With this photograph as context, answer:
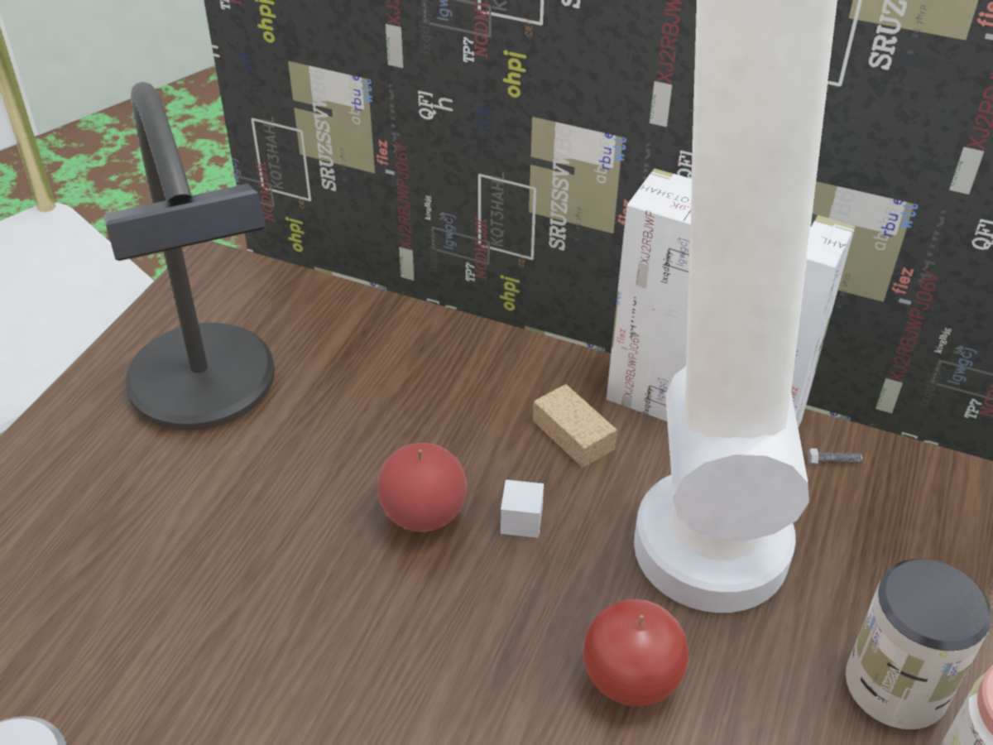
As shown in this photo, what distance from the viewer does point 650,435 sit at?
1034 millimetres

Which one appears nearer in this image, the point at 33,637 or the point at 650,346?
the point at 33,637

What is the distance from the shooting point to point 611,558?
93.6cm

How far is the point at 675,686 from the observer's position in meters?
0.815

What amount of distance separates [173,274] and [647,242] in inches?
15.56

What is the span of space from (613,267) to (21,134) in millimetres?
1019

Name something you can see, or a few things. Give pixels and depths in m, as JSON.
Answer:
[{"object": "box", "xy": [574, 425], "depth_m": 1.006}, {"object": "cube", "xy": [521, 508], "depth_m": 0.932}]

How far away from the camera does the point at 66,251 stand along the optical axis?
5.720 feet

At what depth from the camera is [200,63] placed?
3028 mm

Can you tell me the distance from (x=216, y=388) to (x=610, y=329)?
0.417 meters

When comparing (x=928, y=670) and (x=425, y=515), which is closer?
(x=928, y=670)

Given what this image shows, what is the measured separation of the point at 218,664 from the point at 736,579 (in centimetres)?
39.4

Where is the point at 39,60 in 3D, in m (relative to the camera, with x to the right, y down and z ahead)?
(-1.070, -0.729, 2.714)

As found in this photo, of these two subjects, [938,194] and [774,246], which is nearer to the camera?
[774,246]

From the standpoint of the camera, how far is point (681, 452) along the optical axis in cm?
82.2

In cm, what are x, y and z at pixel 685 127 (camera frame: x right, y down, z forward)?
(16.8, -21.8, 103.2)

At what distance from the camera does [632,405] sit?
105.4 cm

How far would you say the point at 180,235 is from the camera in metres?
0.690
